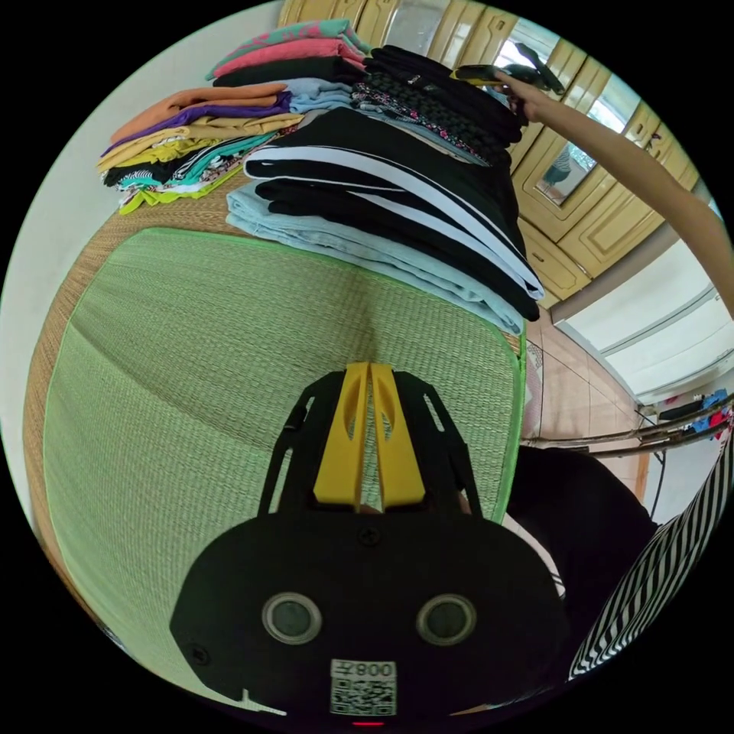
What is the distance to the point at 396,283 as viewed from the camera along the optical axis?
19.1 cm

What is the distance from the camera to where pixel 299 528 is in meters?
0.05
